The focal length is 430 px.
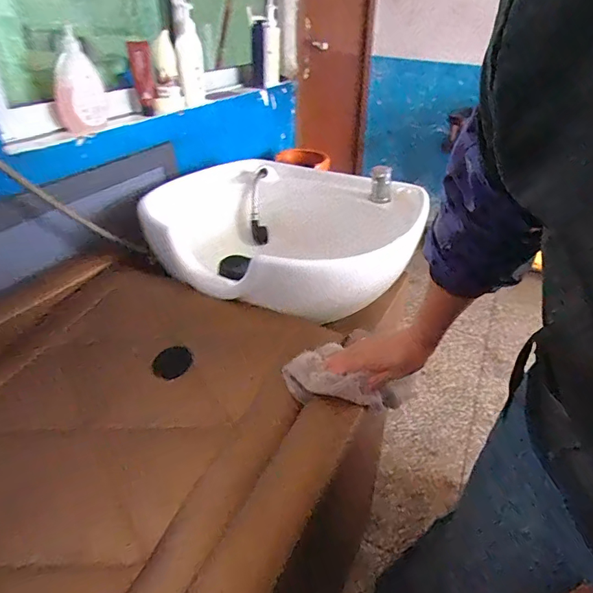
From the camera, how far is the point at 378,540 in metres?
1.11

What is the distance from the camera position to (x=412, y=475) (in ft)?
4.05

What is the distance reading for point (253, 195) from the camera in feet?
3.71

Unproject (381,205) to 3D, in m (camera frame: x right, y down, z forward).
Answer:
(0.206, -0.221, 1.028)

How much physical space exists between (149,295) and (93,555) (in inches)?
16.29

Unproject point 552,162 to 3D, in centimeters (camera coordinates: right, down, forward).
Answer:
(12.0, -6.3, 19.4)

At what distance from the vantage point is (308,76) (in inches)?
67.65

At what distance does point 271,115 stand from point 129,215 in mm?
746

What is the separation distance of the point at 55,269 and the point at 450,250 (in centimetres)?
77.6

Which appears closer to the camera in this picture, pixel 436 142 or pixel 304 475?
pixel 304 475

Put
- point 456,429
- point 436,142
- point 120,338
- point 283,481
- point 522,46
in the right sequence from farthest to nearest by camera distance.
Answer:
point 436,142 → point 456,429 → point 120,338 → point 283,481 → point 522,46

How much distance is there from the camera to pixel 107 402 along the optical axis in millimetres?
667

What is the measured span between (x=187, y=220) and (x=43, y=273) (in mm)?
349

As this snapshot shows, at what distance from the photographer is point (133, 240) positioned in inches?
38.08

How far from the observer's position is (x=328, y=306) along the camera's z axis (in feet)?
2.59

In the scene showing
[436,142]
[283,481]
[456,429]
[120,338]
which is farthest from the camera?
[436,142]

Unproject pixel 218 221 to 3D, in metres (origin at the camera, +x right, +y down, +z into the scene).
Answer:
(-0.207, -0.203, 1.154)

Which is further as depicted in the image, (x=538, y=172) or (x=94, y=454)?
(x=94, y=454)

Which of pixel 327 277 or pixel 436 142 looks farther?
pixel 436 142

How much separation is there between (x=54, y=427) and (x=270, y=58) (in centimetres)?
126.9

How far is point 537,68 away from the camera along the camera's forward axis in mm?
182

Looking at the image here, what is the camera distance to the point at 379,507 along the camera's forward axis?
3.882 feet

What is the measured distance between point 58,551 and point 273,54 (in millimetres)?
1424
